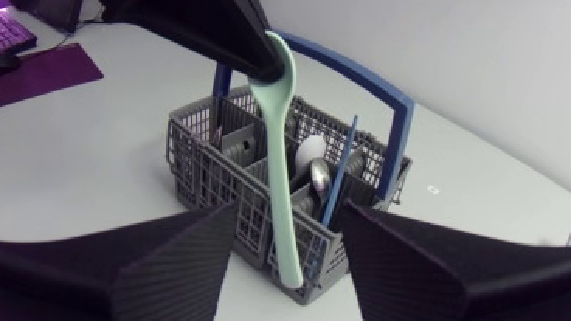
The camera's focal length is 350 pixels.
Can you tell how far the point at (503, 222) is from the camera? 46.4 cm or so.
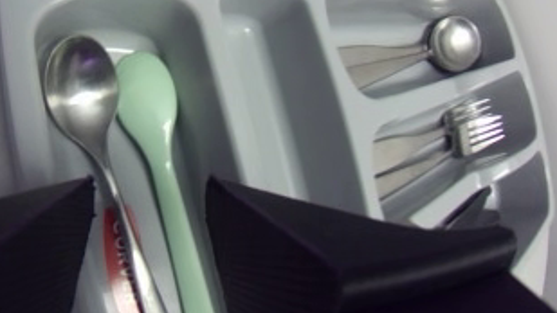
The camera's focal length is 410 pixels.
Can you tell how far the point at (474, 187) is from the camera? 26.4 cm or so.
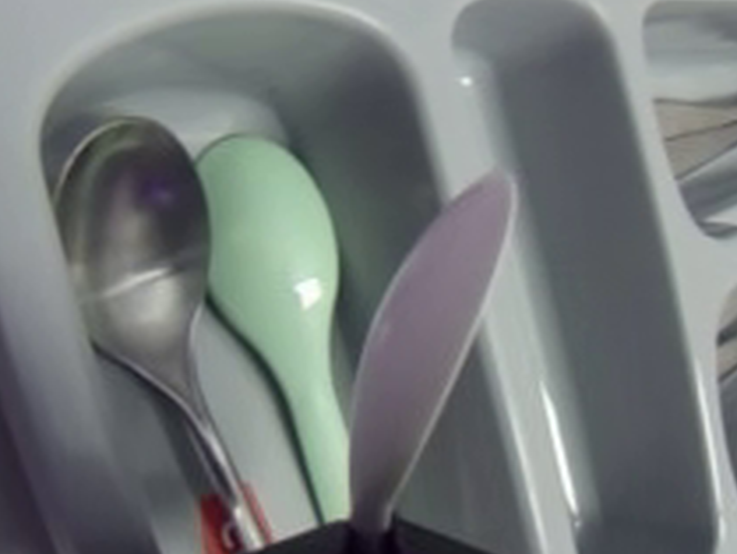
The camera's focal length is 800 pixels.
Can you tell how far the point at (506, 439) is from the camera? 12.6 cm or so.
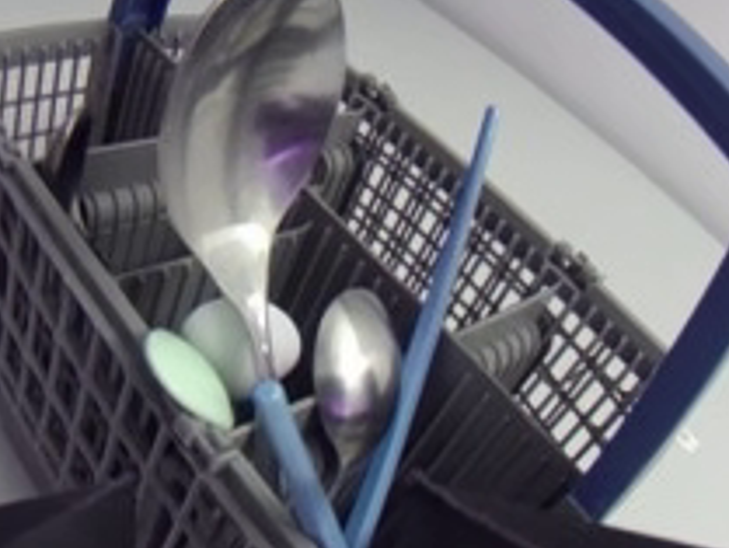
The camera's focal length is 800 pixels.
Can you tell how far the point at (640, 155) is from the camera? 68.7 cm or so.
